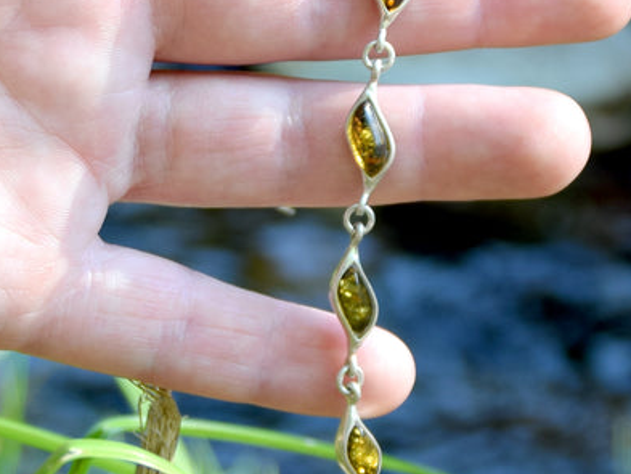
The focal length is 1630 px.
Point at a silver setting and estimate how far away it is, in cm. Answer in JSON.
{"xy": [373, 127], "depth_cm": 25.4}
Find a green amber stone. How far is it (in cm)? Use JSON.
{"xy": [355, 299], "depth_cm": 25.7}
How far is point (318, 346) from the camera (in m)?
0.259
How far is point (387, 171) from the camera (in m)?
0.258
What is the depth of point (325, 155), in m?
0.262
